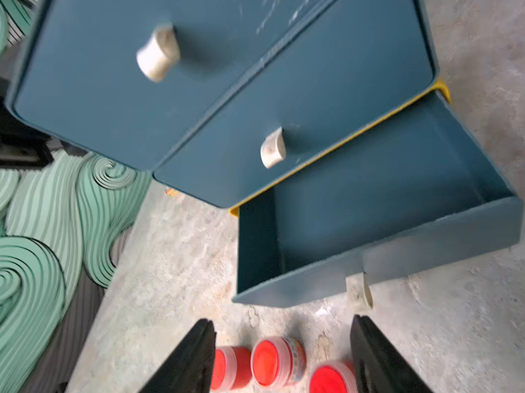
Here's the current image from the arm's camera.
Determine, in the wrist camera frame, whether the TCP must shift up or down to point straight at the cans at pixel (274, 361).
down
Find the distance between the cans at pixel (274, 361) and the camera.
~18.2 centimetres
